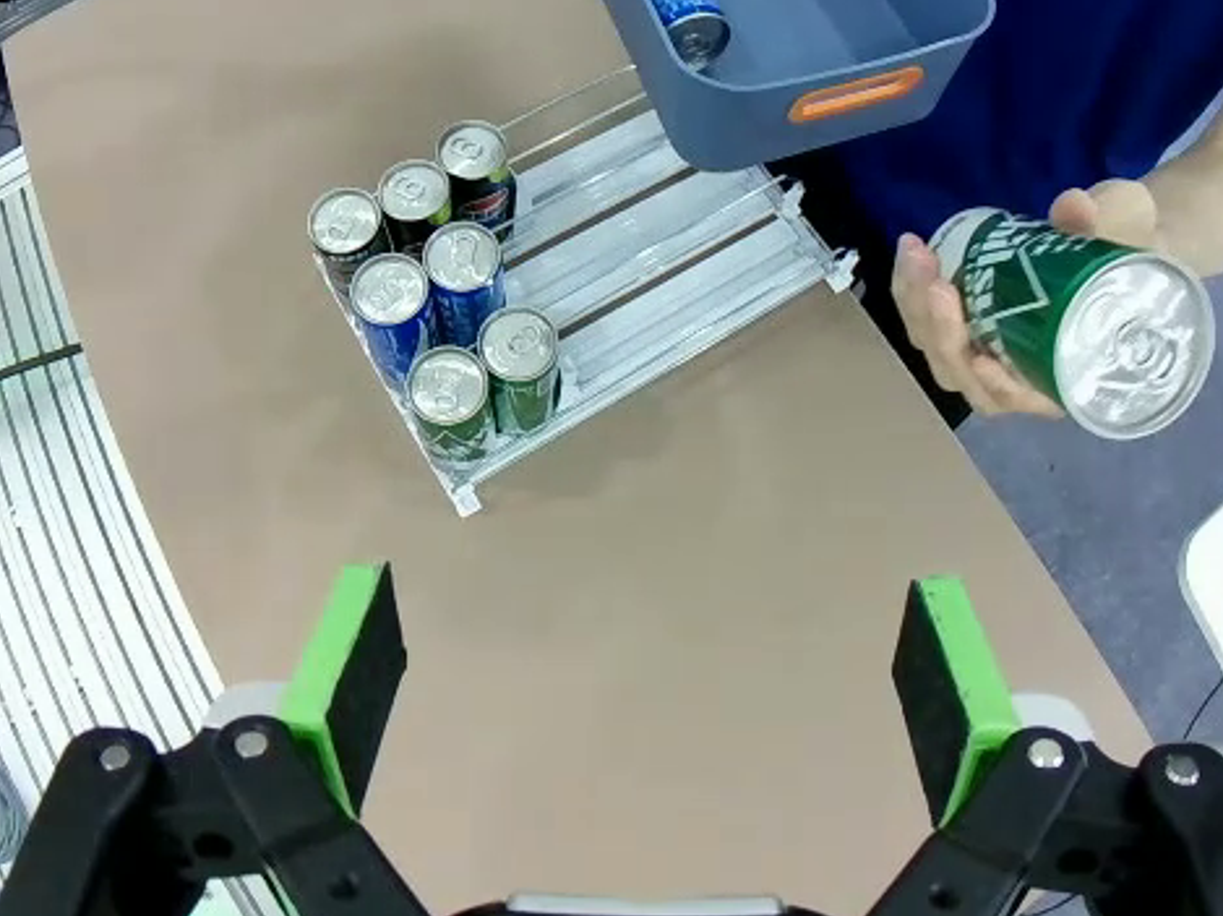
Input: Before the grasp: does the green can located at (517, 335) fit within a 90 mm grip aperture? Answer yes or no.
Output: yes
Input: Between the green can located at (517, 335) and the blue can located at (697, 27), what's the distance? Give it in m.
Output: 0.221
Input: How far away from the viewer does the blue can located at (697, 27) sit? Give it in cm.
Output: 52.2
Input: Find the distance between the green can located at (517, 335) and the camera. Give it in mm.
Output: 593
